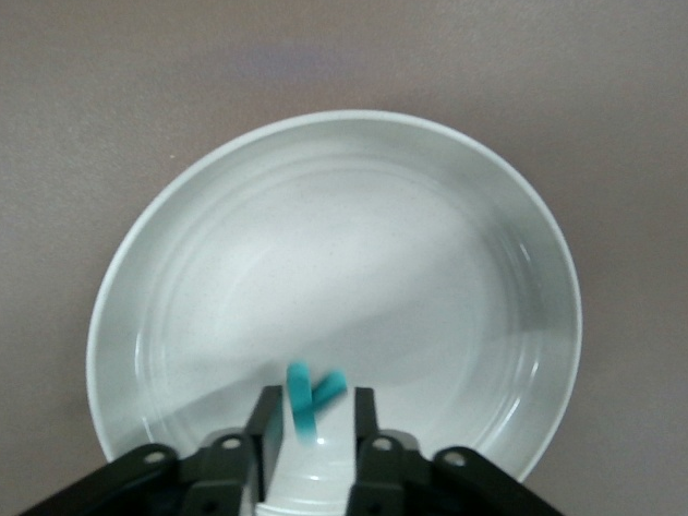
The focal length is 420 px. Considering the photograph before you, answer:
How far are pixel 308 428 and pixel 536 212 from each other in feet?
0.42

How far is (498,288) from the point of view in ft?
0.62

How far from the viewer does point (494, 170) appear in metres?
0.16

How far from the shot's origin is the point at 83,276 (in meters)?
0.17

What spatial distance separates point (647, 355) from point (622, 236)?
2.77 inches

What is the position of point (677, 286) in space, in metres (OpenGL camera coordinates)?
(0.176, -0.015, -0.218)

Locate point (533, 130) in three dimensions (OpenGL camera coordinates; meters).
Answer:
(0.085, 0.057, -0.187)

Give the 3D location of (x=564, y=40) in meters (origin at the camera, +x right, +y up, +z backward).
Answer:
(0.096, 0.095, -0.182)

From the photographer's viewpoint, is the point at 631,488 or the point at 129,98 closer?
the point at 129,98

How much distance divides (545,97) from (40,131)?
204 millimetres

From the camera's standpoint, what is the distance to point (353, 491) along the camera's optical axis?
92mm

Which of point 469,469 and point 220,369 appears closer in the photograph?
point 469,469

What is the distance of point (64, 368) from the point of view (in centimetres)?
17.2

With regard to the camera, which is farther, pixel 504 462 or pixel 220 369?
pixel 504 462

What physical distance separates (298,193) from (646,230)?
175mm

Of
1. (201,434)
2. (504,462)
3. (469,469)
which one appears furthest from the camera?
(504,462)

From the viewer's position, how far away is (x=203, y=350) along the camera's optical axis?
0.17 meters

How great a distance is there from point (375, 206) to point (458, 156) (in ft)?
0.12

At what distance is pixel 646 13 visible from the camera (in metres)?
0.19

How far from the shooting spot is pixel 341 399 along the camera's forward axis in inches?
7.50

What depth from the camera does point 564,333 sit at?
0.609 ft

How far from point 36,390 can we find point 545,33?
261mm

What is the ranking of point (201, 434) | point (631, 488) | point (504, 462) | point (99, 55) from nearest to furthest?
point (99, 55)
point (201, 434)
point (504, 462)
point (631, 488)
